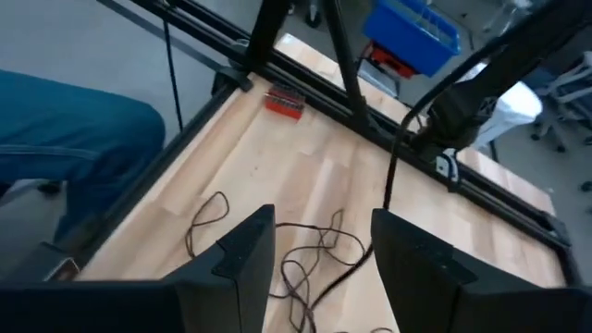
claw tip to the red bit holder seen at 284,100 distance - 42.6 centimeters
